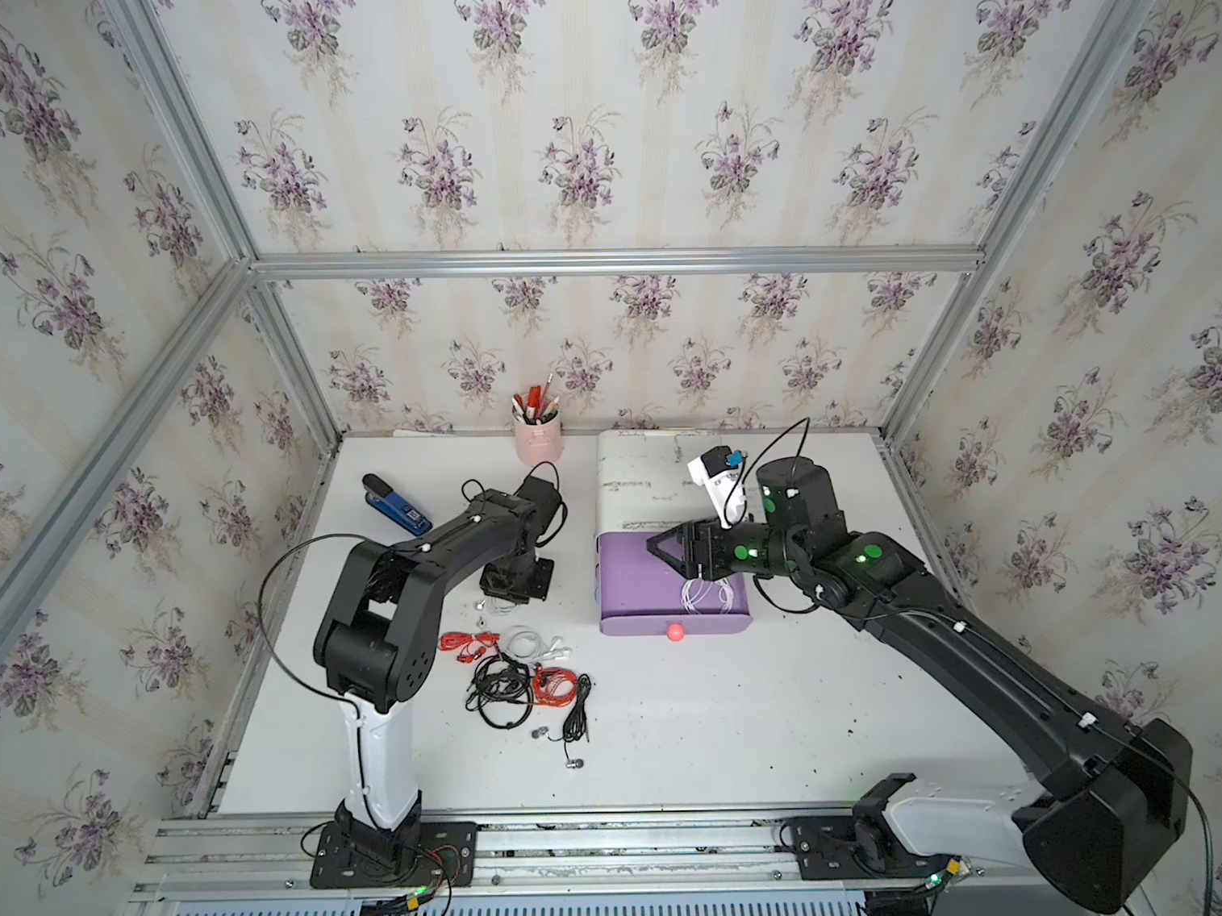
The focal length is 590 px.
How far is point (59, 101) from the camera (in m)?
0.637
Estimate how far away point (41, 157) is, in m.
0.621
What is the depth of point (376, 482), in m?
1.088
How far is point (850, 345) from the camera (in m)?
1.135
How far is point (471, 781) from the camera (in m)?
0.870
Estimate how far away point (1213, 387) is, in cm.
65.0
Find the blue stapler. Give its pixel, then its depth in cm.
(379, 494), 107.5 cm
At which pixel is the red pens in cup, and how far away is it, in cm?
(532, 407), 113.7 cm
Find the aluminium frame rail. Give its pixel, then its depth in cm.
(266, 266), 95.3 cm
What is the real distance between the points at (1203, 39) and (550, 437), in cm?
97.3
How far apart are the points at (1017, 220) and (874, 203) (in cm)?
21.3
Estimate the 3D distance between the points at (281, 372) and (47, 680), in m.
0.630
